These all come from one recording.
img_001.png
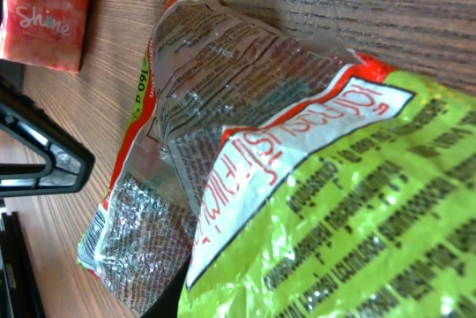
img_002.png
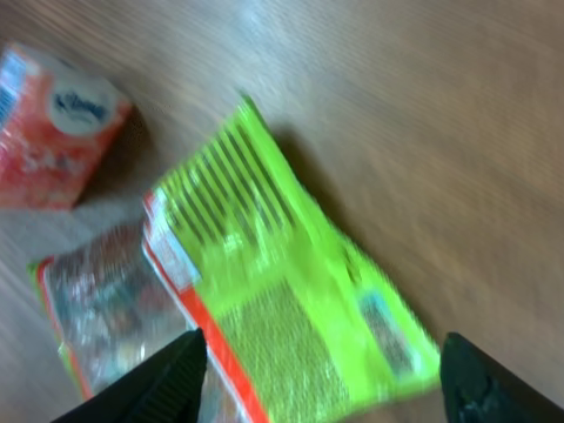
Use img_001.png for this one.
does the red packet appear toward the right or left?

left

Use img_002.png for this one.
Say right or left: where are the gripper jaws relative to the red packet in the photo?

right

